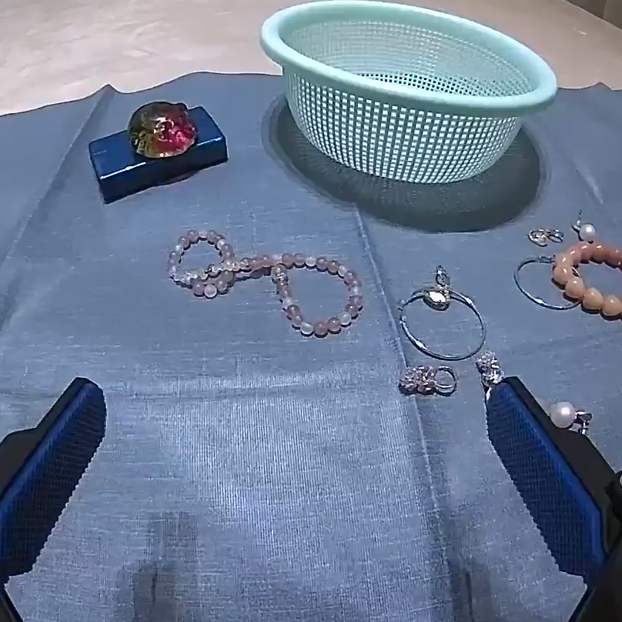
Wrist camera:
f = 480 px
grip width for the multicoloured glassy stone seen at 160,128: 0.043 m
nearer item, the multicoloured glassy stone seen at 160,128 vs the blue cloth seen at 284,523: the blue cloth
